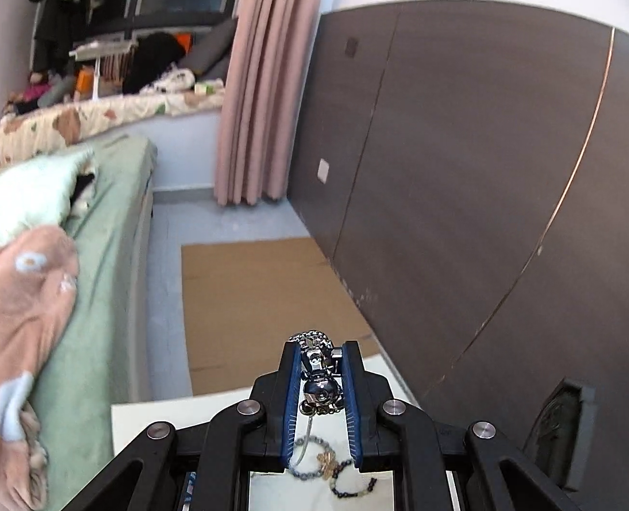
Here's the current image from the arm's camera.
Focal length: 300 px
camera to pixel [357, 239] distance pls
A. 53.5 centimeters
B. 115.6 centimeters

B

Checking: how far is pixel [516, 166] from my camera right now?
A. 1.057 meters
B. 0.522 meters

B

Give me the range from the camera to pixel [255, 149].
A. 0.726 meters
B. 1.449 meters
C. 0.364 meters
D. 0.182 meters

B

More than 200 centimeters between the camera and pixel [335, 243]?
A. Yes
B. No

B

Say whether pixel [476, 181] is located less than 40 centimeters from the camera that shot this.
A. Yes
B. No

B

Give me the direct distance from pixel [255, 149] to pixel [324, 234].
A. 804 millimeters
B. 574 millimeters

B

